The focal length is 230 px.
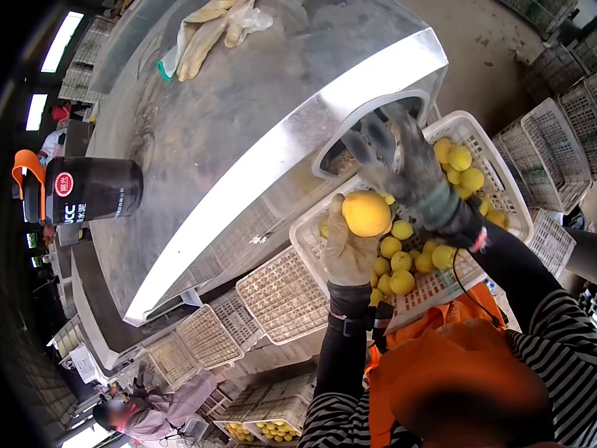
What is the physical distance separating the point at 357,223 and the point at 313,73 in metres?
0.21

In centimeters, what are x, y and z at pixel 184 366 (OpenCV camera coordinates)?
(-73.7, 84.9, 108.9)

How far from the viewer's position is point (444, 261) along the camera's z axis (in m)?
0.52

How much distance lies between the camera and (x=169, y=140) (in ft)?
0.95

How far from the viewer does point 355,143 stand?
0.41m

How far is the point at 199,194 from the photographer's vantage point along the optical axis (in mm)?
269

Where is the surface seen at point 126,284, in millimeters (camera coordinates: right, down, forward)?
(-390, 126, 392)

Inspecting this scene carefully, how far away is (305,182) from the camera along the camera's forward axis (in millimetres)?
707

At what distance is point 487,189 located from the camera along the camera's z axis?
0.48 meters

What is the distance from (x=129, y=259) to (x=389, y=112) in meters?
0.59

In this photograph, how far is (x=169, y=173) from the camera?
0.29 metres

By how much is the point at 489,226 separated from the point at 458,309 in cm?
28.6

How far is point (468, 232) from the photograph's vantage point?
23.6 cm

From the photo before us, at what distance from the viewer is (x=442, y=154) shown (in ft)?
1.69

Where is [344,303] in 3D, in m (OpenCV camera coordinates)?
(0.069, 0.123, 0.337)
